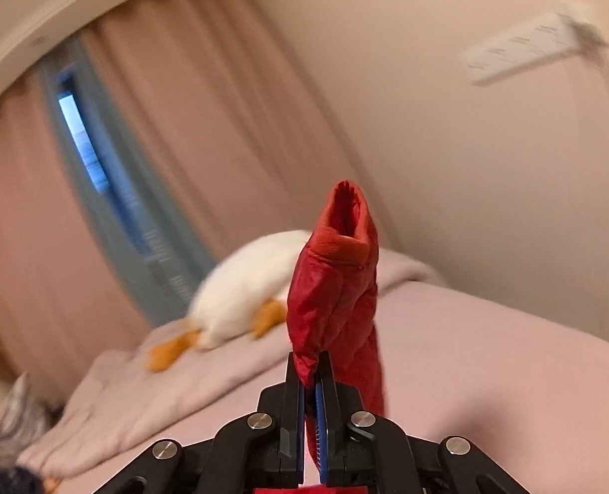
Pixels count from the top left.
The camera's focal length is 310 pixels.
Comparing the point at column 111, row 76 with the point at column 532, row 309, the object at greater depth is the point at column 111, row 76.
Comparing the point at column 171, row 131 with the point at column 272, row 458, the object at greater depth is the point at column 171, row 131.
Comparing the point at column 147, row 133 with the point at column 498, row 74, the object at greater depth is the point at column 147, row 133.
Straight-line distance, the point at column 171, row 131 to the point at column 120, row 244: sixty-one centimetres.
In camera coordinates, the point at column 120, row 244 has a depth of one hundred thirty-three centimetres.
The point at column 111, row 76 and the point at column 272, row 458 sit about one hundred eighty-one centimetres from each other.
